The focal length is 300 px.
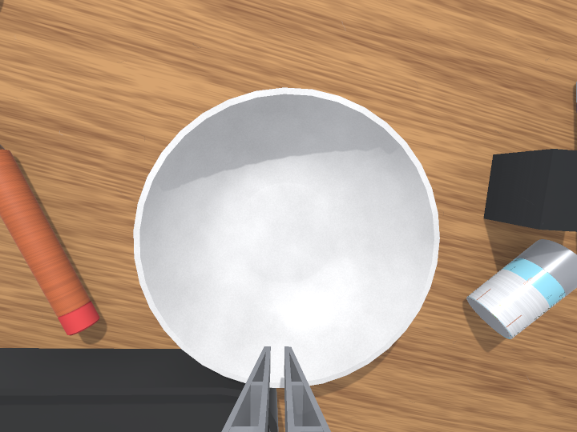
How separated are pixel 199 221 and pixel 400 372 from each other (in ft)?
0.578

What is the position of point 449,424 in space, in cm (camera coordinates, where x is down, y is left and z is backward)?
(15.6, -12.0, -22.6)

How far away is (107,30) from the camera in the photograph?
176 millimetres

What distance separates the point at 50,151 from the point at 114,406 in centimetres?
17.0

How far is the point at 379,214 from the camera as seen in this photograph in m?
0.186

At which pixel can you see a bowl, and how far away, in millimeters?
(286, 235), 195 millimeters

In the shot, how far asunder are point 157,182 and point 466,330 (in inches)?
8.92

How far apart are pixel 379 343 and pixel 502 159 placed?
0.139m

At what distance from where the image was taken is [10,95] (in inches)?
6.99

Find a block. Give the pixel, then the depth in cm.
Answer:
[534, 190], 16.9 cm

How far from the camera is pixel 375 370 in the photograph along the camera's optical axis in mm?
216

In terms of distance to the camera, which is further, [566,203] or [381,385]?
[381,385]

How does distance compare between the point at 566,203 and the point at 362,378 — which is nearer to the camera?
the point at 566,203

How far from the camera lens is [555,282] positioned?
181 mm

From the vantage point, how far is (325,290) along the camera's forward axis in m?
0.199

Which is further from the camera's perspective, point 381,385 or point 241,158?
point 381,385

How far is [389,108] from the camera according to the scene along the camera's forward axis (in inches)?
7.60

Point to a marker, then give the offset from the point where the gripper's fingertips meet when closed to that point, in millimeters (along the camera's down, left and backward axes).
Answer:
(42,250), offset (-33, 137, -62)

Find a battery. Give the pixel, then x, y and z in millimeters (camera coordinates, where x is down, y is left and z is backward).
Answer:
[526, 287], at (43, -144, -184)

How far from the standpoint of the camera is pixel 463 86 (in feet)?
0.638

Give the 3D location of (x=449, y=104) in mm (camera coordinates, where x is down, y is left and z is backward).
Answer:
(-72, -104, -195)
